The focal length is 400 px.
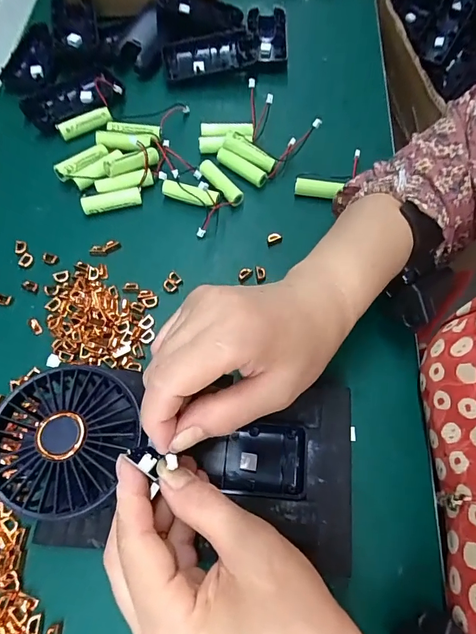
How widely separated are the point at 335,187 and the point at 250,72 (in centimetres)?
17.1

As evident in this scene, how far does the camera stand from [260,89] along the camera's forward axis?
0.444m

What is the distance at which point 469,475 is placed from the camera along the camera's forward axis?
22.6cm

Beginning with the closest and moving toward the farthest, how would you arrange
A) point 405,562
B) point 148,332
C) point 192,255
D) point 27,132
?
point 405,562, point 148,332, point 192,255, point 27,132

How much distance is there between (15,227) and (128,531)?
11.49 inches

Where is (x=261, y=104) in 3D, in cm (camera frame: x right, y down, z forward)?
(2.6, -22.2, 44.2)

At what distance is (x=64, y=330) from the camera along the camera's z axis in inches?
12.32

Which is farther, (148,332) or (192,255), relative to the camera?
(192,255)

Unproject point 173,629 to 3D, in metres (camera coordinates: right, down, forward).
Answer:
(-0.025, 0.119, 0.144)

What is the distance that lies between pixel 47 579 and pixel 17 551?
26 millimetres

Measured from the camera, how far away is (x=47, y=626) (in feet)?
0.736

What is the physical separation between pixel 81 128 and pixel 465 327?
381 millimetres

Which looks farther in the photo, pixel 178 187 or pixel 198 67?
pixel 198 67

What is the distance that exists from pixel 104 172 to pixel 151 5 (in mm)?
226

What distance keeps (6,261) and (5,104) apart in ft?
0.592

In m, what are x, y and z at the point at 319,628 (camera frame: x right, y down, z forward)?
(0.034, 0.130, 0.156)

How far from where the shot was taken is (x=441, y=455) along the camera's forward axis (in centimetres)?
25.0

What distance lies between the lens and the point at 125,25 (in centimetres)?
47.2

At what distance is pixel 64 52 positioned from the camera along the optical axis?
44.0 centimetres

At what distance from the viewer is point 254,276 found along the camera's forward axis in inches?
13.36

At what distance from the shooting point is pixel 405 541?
25.1 centimetres

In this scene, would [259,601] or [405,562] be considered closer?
[259,601]

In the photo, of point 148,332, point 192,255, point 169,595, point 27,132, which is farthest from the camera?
point 27,132
